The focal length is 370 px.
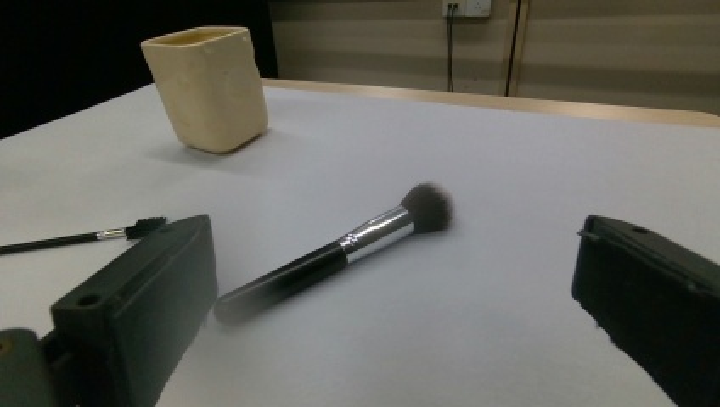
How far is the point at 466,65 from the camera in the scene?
1.432 m

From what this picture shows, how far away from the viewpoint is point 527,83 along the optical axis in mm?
1403

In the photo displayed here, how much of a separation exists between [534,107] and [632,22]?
108.4 cm

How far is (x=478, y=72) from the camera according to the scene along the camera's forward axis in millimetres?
1433

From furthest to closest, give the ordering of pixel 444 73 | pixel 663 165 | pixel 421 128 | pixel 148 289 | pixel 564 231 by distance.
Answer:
pixel 444 73, pixel 421 128, pixel 663 165, pixel 564 231, pixel 148 289

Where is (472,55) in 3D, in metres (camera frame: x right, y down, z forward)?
(0.432, -0.564, 1.402)

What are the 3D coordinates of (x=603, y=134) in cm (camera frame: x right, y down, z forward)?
(22.8, -6.4, 34.2)

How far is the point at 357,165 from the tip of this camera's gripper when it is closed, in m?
0.229

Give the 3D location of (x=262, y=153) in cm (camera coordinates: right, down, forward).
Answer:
(-9.8, -5.0, 37.5)

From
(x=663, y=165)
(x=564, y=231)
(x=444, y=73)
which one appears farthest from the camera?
(x=444, y=73)

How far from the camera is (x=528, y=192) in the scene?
279 millimetres

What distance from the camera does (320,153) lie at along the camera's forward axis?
36.3 cm

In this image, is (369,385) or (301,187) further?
(301,187)

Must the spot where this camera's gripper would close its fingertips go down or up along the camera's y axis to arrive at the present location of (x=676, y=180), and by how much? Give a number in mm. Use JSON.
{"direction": "up", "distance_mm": 23}

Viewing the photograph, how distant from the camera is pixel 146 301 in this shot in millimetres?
63

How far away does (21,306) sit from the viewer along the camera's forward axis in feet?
0.751

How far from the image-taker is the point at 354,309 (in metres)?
0.204

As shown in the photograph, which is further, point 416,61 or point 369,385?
point 416,61

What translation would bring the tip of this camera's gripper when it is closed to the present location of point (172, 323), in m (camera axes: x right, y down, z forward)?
(-0.045, 0.017, -0.041)

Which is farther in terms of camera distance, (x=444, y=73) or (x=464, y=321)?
(x=444, y=73)

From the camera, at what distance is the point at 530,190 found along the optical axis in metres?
0.280

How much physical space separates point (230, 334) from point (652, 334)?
0.186m

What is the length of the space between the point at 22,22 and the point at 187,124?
0.693 m

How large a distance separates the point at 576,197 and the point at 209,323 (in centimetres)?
26.0

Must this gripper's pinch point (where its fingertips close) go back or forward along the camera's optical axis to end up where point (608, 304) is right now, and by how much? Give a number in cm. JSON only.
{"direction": "back", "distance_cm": 3.5}

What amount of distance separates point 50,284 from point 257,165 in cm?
17.9

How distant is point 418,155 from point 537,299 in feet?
0.581
